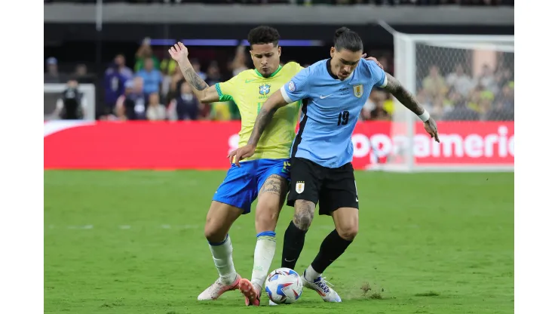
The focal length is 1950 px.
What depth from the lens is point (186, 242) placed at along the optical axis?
2350 centimetres

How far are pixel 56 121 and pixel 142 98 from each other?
16.0 feet

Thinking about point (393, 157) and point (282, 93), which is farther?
point (393, 157)

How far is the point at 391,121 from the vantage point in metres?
44.7

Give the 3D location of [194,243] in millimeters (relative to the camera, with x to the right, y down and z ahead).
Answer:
(-1015, 1033, 23391)

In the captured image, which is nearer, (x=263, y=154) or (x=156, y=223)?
(x=263, y=154)

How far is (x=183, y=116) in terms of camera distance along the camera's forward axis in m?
47.0

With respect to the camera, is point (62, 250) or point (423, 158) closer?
point (62, 250)

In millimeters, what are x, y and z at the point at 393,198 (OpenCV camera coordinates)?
(2002, 716, 34031)

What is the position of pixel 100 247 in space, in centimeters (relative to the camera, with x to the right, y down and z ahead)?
(-206, 104, 2255)

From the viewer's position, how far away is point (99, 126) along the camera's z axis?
1714 inches

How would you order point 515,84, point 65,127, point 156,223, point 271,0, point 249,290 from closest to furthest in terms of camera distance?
point 515,84
point 249,290
point 156,223
point 65,127
point 271,0

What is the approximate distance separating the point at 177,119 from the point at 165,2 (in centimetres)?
1448

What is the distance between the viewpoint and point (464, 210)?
1217 inches

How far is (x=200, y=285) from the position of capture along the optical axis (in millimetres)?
17125

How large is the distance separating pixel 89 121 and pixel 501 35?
20.7 meters

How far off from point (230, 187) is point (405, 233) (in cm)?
1040

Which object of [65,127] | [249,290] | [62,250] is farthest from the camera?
[65,127]

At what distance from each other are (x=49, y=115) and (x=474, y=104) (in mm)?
10184

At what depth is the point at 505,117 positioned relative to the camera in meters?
45.8

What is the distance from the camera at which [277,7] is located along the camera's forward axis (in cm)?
6103

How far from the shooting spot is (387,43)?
2318 inches

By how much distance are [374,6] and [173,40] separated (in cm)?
670
